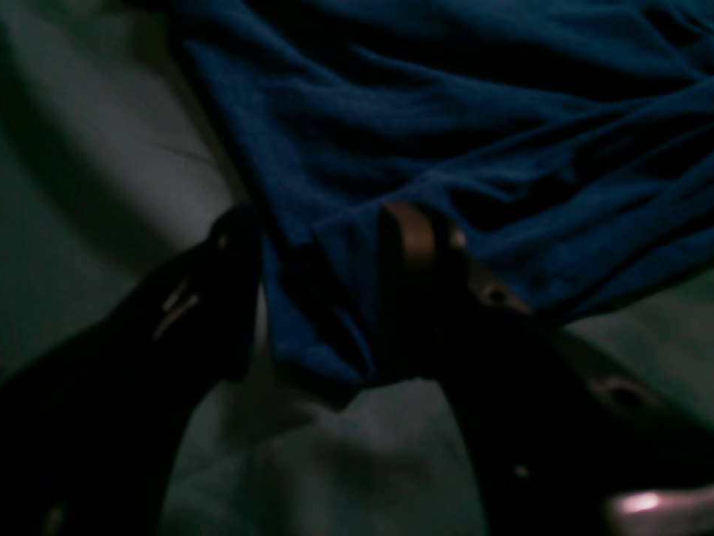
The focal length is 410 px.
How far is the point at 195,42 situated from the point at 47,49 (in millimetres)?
80

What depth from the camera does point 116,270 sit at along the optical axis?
17.6 cm

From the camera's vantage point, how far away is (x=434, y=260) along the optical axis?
90 mm

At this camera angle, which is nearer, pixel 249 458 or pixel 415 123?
pixel 249 458

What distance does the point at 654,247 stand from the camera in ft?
0.64

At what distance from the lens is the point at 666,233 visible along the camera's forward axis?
7.64 inches

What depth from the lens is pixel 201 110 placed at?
0.20 meters

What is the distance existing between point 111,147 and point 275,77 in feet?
0.29

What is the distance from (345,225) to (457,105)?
0.287ft

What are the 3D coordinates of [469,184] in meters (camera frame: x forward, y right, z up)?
(0.185, 0.050, 0.037)

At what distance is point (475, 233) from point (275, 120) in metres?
0.11

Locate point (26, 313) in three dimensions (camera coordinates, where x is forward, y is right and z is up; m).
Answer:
(0.168, -0.145, -0.020)

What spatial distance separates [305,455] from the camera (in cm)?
16.0

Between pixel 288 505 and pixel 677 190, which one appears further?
pixel 677 190

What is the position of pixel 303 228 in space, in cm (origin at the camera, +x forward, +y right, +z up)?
(17.8, -2.4, 1.7)

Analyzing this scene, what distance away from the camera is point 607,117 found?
0.668 feet

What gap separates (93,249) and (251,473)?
12.2 centimetres

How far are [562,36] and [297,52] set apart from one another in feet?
0.45

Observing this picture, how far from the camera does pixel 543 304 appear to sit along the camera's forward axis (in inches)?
7.10

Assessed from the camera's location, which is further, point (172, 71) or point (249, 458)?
point (172, 71)

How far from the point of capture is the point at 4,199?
18.1 centimetres
